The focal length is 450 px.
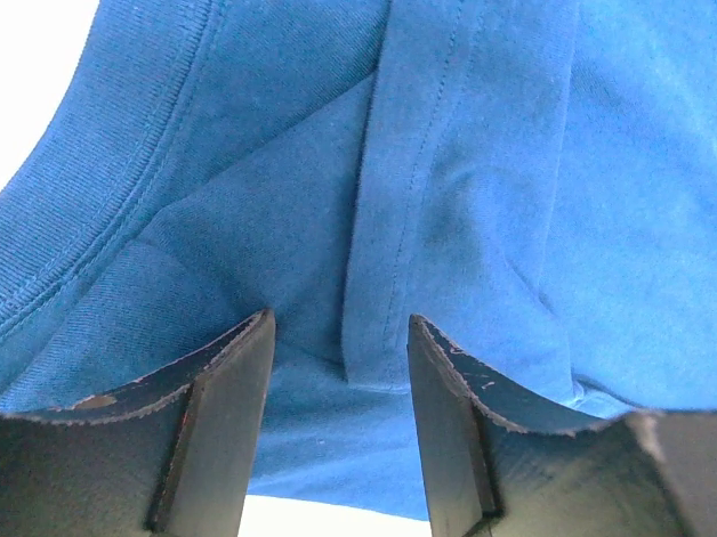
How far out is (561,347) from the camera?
19.5 centimetres

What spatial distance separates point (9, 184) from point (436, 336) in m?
0.114

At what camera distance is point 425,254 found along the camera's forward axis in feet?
0.501

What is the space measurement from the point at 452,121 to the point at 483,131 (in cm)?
1.2

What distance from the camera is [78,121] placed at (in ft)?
0.351

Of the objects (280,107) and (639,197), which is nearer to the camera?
(280,107)

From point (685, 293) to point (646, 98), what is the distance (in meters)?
0.102

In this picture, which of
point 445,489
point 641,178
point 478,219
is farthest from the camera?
point 641,178

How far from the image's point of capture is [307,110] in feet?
0.423

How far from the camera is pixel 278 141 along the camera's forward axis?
0.129m

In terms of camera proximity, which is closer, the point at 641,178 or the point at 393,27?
the point at 393,27

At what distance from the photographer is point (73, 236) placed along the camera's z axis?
113 millimetres

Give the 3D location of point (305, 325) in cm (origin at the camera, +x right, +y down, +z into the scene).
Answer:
(-1.8, 2.0, 15.3)

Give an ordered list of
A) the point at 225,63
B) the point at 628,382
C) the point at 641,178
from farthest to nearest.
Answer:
1. the point at 628,382
2. the point at 641,178
3. the point at 225,63

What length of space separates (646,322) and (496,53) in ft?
0.496

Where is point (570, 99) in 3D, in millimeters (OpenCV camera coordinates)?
(73, -59, 154)

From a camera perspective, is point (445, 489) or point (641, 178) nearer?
point (445, 489)

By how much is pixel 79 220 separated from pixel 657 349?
0.821ft

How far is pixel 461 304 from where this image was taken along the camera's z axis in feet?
0.538

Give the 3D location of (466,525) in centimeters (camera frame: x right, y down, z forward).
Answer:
(1.8, 4.3, 7.4)

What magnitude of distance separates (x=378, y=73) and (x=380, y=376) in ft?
0.334

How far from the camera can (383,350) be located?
0.525 ft

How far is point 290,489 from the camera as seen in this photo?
0.185m
